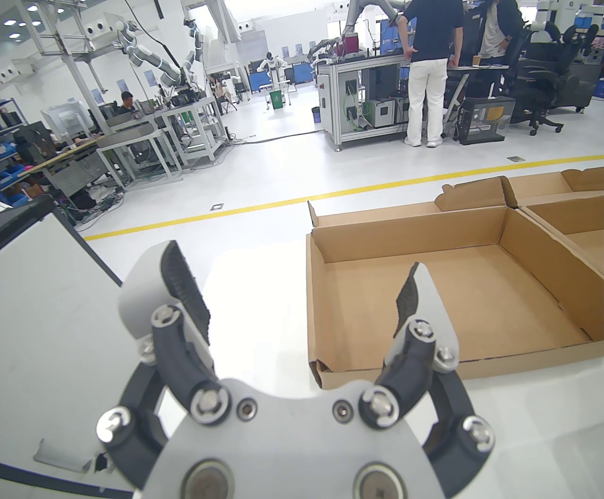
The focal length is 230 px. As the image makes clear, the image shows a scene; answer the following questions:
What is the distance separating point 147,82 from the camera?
388.5 cm

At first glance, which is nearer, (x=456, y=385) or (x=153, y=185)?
(x=456, y=385)

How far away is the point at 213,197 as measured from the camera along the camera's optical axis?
2.533 meters

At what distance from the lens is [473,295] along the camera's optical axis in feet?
0.981

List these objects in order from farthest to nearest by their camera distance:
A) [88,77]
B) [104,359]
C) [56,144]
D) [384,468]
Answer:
[88,77]
[56,144]
[104,359]
[384,468]

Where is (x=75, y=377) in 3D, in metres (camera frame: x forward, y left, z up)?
(0.367, 0.387, -0.221)

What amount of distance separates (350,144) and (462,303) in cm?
306.0

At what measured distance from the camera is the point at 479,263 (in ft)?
1.103

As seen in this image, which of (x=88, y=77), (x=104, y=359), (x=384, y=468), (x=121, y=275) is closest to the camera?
(x=384, y=468)

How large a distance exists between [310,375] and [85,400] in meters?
0.415

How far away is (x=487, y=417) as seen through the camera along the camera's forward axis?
0.199 metres

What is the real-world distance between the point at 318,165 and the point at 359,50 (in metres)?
1.315

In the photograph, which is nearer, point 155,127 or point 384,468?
point 384,468

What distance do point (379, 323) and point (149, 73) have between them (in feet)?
18.419

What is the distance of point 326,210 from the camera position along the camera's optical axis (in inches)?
76.67

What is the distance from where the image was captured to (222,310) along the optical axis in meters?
0.366

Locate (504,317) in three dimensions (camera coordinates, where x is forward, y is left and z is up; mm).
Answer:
(265, -261, -80)

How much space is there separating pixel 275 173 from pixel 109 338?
8.177 feet

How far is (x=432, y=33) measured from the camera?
177.4 cm

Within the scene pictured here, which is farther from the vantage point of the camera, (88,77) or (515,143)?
(88,77)

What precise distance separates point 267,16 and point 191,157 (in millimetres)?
4326

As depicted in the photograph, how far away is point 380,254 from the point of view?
0.387 metres

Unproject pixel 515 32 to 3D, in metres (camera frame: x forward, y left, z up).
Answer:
(1.941, -2.274, 2.267)
